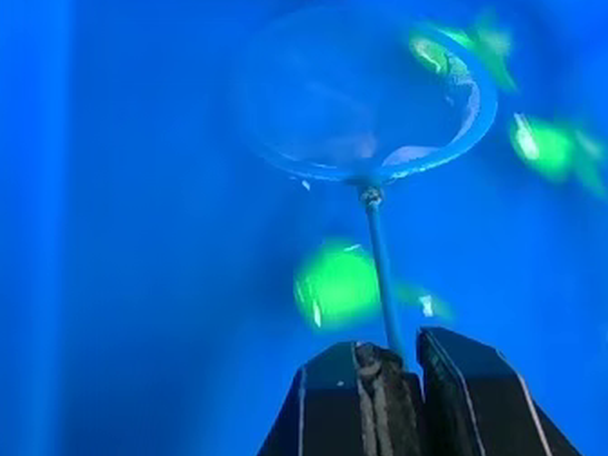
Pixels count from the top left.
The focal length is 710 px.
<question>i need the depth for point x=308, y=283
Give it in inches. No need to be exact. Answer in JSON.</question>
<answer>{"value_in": 7}</answer>
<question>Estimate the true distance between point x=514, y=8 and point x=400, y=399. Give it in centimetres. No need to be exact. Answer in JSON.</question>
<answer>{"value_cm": 20}</answer>
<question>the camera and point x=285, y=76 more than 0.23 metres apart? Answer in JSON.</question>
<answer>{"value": false}</answer>
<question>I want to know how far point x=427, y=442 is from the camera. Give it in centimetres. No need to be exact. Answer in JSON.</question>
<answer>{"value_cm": 7}</answer>
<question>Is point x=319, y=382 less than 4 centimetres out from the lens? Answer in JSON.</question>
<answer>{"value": false}</answer>
